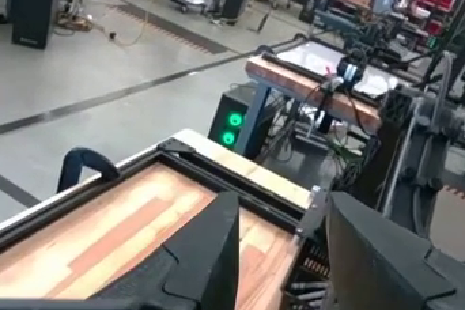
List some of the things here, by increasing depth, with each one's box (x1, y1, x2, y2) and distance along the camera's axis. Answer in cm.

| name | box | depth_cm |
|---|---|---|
| wooden workbench | [245, 57, 381, 133] | 184.5 |
| black computer tower | [208, 83, 281, 160] | 242.4 |

